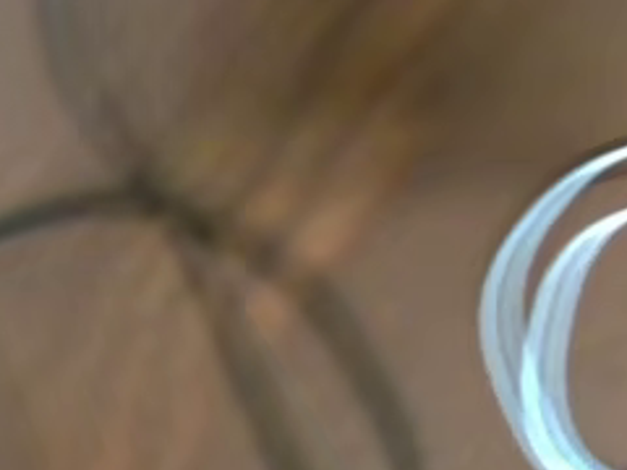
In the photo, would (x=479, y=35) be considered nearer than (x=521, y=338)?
No

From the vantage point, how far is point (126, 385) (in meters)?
0.315

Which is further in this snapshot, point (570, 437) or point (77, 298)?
point (77, 298)

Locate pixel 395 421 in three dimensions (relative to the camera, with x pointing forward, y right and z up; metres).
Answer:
(0.280, 0.028, -0.062)

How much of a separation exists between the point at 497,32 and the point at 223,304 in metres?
0.136

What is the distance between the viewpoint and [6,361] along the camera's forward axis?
33.3cm

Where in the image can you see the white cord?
(521,317)

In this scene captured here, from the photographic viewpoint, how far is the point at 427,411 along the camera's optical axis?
0.277 meters

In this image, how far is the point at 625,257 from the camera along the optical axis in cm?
26.4

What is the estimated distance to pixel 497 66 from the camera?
289 mm

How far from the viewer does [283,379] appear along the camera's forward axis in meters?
0.295

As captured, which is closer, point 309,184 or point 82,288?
point 309,184

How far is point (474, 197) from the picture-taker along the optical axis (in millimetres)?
284

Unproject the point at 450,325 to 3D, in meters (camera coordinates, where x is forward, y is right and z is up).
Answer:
(0.279, 0.046, -0.030)

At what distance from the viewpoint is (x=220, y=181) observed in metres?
0.317

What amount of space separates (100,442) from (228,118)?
127mm

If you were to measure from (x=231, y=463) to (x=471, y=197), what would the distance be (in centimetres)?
12.4

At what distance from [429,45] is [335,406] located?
0.130 m
